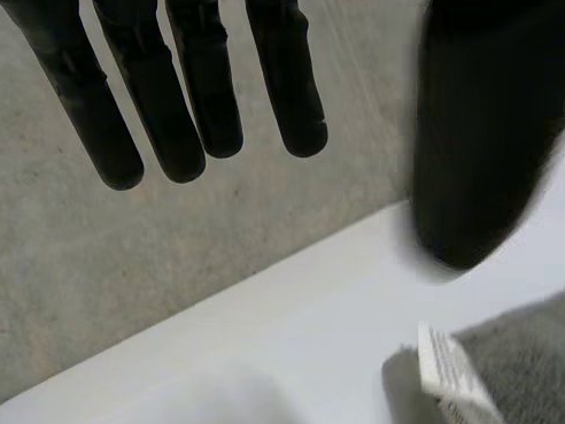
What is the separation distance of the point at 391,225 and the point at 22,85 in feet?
1.381

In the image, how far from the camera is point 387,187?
1.965ft

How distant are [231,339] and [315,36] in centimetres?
38.3

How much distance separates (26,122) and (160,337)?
26.2 cm

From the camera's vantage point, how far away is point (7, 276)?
45.7cm

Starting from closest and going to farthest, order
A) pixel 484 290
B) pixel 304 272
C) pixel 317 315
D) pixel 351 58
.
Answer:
pixel 484 290, pixel 317 315, pixel 304 272, pixel 351 58

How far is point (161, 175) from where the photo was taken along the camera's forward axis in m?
0.504

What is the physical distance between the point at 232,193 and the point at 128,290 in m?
0.161

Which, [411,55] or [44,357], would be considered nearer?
[44,357]

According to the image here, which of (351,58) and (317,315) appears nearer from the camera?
(317,315)

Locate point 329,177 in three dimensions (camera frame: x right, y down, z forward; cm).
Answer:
(5.8, -4.4, 57.1)

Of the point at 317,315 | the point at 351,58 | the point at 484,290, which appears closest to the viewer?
the point at 484,290

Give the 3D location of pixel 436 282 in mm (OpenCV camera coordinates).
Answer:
(111, 50, 326)

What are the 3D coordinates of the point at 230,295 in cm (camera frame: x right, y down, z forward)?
(-5.8, 9.2, 49.4)

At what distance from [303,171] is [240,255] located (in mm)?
129

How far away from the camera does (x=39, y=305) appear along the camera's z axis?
46.7cm

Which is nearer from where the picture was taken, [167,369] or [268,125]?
[167,369]

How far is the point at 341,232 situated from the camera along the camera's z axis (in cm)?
56.5

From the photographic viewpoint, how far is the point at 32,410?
39.6 cm

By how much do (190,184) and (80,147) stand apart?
0.123 meters

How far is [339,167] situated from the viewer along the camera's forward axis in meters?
0.576

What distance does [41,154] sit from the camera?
0.464 meters

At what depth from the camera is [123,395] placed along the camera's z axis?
0.345 meters
